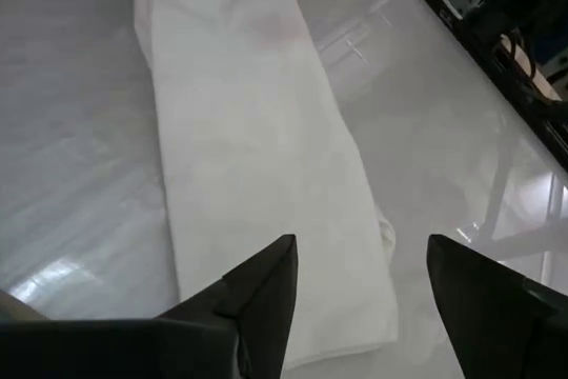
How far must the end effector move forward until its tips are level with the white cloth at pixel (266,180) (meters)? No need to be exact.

0.13 m

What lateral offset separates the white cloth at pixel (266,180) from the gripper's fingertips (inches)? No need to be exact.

2 in left

